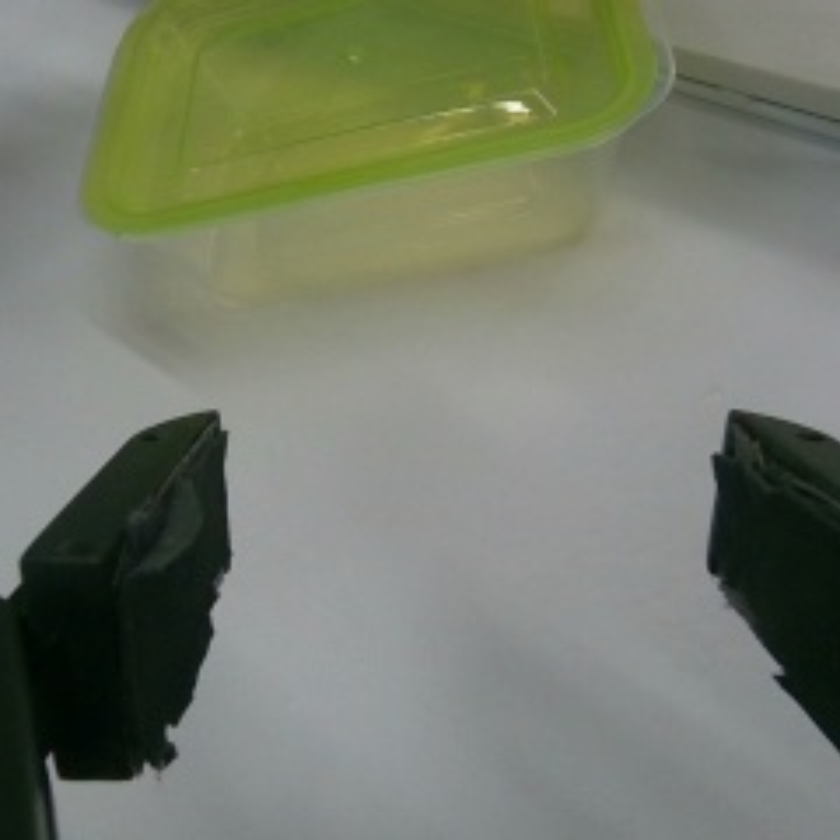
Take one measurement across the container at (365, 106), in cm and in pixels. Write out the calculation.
True size ~ 15.1 cm
Edge pixels: (89, 159), (600, 159)
Size in the image = 600 - 89 = 511 px
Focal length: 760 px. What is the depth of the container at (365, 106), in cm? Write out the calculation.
Depth = focal length * true size / size in the image = 760 * 15.1 / 511 = 22.5 cm
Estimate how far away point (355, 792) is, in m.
0.163
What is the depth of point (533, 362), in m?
0.205
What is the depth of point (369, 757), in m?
0.166
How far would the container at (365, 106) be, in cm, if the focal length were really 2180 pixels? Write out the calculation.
Depth = focal length * true size / size in the image = 2180 * 15.1 / 511 = 64.4 cm
